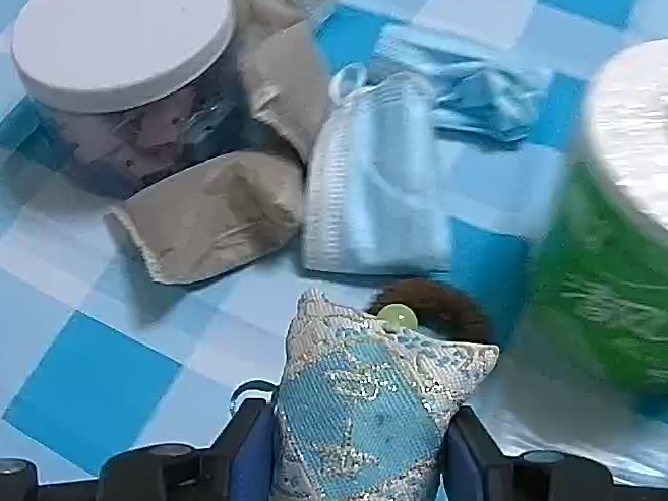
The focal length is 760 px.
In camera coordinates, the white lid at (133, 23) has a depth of 29.4 cm.
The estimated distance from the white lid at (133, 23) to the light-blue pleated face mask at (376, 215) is 12.8 cm.
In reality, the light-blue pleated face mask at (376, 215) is 5.3 cm wide.
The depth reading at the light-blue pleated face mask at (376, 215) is 30.0 cm.
